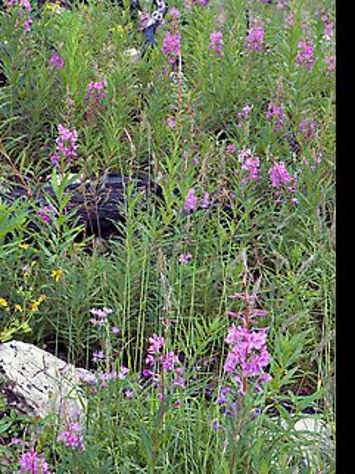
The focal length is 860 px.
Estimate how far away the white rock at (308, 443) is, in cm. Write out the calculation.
Edges: (282, 427), (330, 427)
Real span ≈ 16.6 cm
Span in pixels = 330 - 282 = 48 px
Depth = focal length * real span / span in pixels = 860 * 16.6 / 48 = 297.4 cm
